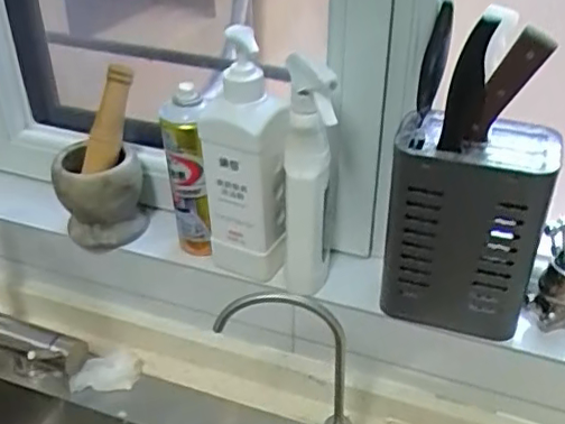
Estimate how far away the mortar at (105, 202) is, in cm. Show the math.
Edge pixels: (86, 140), (86, 249)
Actual size ≈ 13.8 cm
Size in the image = 249 - 140 = 109 px
Focal length ≈ 650 px
Distance from the camera = focal length × actual size / size in the image = 650 × 13.8 / 109 = 82.3 cm
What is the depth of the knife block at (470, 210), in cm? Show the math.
Edge pixels: (498, 119), (460, 333)
Actual size ≈ 22.0 cm
Size in the image = √((498 - 460)² + (333 - 119)²) = 217 px
Distance from the camera = focal length × actual size / size in the image = 650 × 22.0 / 217 = 65.9 cm
